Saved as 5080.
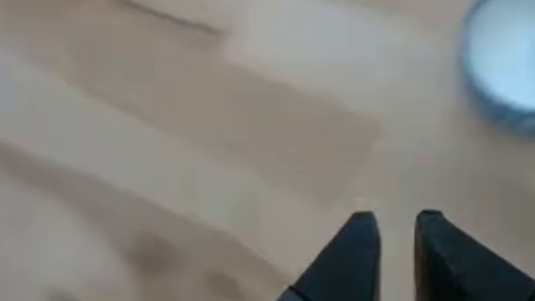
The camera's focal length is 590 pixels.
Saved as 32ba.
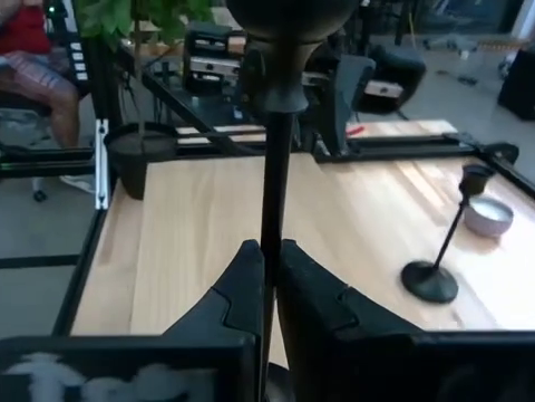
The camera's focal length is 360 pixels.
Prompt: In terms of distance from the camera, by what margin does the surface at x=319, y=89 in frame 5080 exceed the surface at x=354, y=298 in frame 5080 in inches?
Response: 7.9

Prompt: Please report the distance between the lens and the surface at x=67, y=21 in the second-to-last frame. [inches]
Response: 13.9

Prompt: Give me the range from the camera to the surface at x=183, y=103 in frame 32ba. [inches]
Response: 24.0

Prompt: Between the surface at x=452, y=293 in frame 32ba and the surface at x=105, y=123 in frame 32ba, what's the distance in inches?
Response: 22.6

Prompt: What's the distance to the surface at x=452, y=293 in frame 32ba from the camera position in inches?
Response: 18.4

